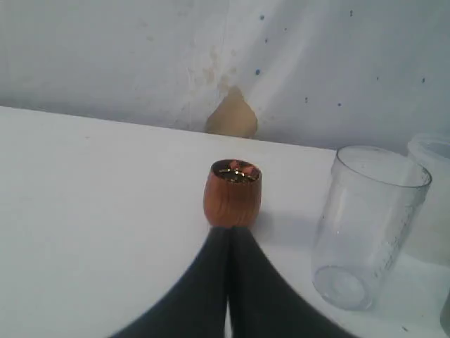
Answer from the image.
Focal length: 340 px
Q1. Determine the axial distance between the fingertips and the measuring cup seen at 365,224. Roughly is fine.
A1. 6in

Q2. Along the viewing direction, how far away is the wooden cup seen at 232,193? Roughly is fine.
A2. 16in

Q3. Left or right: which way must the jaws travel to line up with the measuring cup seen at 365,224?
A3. right

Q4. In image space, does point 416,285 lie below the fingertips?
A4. yes

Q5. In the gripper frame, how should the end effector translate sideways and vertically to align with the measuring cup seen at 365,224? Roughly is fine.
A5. right by 5in; down by 4in

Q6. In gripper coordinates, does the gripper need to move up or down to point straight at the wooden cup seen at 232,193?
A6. down

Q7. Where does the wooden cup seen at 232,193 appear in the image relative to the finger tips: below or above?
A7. above

